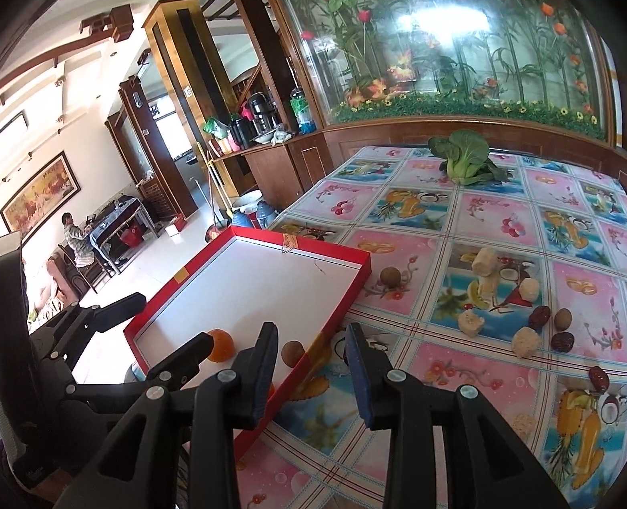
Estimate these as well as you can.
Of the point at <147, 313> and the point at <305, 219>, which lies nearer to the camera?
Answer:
point at <147, 313>
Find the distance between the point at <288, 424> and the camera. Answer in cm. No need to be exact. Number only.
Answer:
17
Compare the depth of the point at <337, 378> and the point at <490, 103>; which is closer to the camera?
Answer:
point at <337, 378>
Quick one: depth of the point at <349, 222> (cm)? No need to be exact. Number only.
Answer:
39
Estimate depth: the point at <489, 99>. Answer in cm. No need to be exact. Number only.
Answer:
81
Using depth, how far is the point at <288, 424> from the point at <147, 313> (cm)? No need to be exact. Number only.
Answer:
27
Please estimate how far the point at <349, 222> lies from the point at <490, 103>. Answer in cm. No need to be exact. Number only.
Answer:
117
